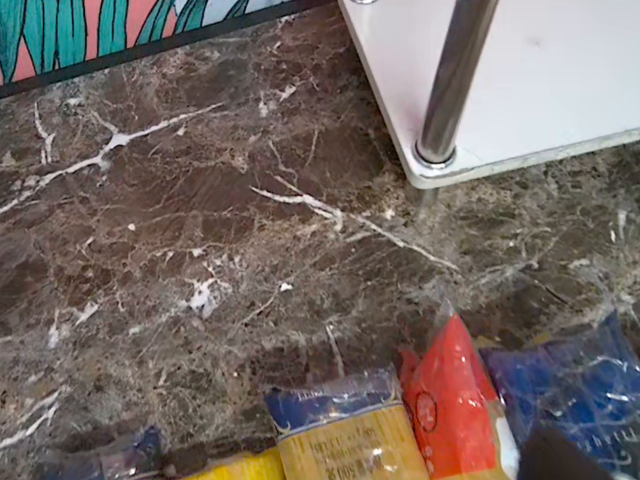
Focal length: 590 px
<question>Checking: how far is point (578,207) from my camera right now?
A) 50.0 cm B) 28.8 cm</question>
<answer>A) 50.0 cm</answer>
<question>Estimate the distance from the camera to point (190,16).
A) 37.7 cm B) 58.1 cm</question>
<answer>B) 58.1 cm</answer>
<question>What's the camera's distance to point (376,345)?
A) 25.1 cm B) 45.4 cm</question>
<answer>B) 45.4 cm</answer>
<question>How far away does point (253,204) sit from the point where this was shot?
A) 49.3 cm B) 81.8 cm</question>
<answer>A) 49.3 cm</answer>
<question>how far apart point (68,129) and point (376,345)
A) 50.5 cm B) 20.6 cm C) 79.0 cm D) 32.3 cm</question>
<answer>D) 32.3 cm</answer>
